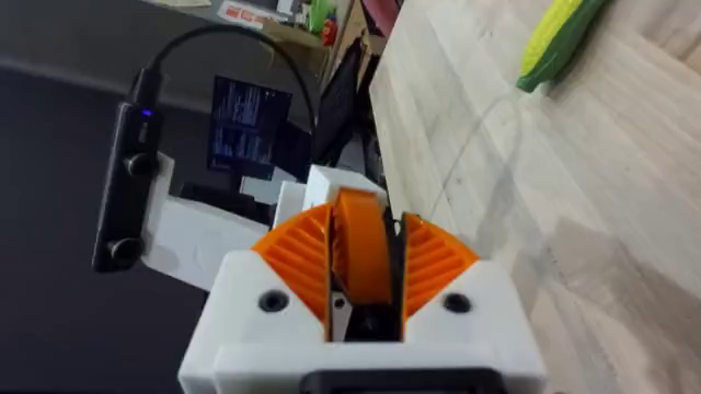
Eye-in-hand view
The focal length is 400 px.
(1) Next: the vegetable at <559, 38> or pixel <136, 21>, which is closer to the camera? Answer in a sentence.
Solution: Pretty sure it's the vegetable at <559, 38>.
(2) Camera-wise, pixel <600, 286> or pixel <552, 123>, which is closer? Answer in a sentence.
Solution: It's pixel <600, 286>.
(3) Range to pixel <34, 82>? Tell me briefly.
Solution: 293.6 centimeters, roughly.
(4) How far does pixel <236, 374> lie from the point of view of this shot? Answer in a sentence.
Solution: I'd estimate 10.0 centimeters.
